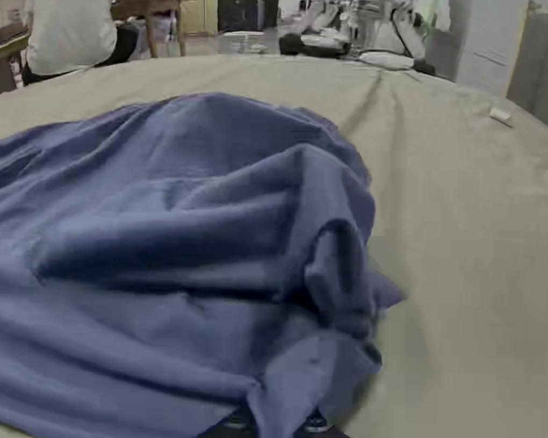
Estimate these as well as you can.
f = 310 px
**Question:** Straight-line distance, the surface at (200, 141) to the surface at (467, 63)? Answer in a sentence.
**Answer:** The vector from the surface at (200, 141) to the surface at (467, 63) has a length of 306.0 cm.

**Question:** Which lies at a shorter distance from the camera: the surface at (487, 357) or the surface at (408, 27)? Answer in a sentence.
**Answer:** The surface at (487, 357) and the surface at (408, 27) differ in depth, and the closer of them is the surface at (487, 357).

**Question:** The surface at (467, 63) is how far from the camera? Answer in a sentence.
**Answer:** The surface at (467, 63) lies at roughly 224.3 cm from the camera.

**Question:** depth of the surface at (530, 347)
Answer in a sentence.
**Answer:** The estimated depth of the surface at (530, 347) from the camera is 12.3 cm.

